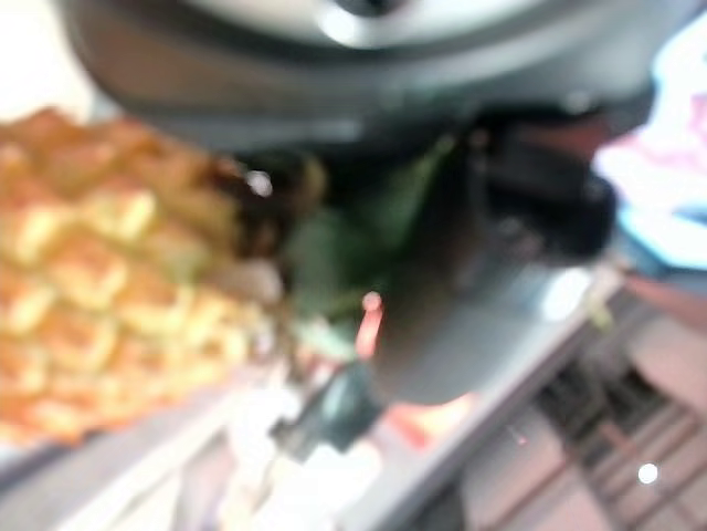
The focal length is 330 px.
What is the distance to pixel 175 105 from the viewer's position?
0.063 m

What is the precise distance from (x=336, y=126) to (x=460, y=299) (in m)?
0.041

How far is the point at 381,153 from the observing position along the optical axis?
0.229 ft

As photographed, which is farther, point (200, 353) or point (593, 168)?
point (200, 353)

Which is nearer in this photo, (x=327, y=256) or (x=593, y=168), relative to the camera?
(x=593, y=168)

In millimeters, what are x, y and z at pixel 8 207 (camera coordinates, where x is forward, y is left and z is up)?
(94, 104, 20)

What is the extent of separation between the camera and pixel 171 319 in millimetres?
90

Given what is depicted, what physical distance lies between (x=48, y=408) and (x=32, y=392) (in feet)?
0.046

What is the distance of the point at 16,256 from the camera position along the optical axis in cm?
9.5

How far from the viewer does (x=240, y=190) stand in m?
0.083

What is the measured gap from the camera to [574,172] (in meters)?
0.061

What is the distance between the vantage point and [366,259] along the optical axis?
7.7cm

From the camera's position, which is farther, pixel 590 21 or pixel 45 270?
pixel 45 270

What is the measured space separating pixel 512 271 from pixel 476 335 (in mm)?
15

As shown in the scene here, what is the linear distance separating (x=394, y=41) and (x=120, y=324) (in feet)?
0.305

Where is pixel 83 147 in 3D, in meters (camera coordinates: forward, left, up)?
(0.081, 0.070, 0.032)

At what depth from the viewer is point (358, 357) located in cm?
7.6

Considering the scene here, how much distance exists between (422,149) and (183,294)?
0.074 m

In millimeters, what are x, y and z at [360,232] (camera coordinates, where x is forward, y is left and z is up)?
(82, 2, 11)

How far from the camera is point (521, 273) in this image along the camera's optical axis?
63 mm
